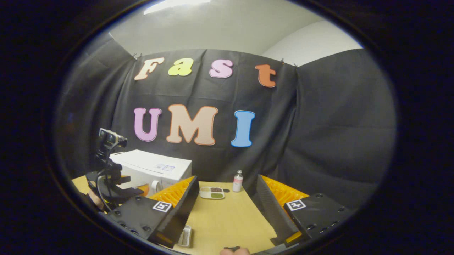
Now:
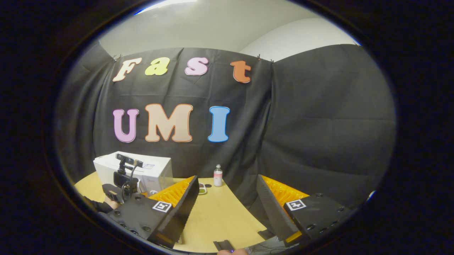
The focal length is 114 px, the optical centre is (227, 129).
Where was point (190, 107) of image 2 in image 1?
[215, 109]
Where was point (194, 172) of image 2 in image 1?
[214, 177]
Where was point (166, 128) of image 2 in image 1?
[189, 130]
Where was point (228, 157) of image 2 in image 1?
[250, 163]
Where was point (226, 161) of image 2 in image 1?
[247, 167]
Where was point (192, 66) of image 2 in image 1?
[216, 68]
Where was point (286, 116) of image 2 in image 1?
[310, 123]
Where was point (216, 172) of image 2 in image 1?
[237, 178]
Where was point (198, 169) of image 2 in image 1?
[219, 173]
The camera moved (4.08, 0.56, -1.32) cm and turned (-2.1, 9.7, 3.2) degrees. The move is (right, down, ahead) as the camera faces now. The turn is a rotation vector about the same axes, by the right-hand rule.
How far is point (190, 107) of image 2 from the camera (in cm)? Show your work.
Match in image 1: (215, 109)
Lens distortion: too large to triangulate
Depth ~ 81.7 cm
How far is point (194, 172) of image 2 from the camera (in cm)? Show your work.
Match in image 1: (214, 177)
Lens distortion: too large to triangulate
Depth ~ 84.6 cm
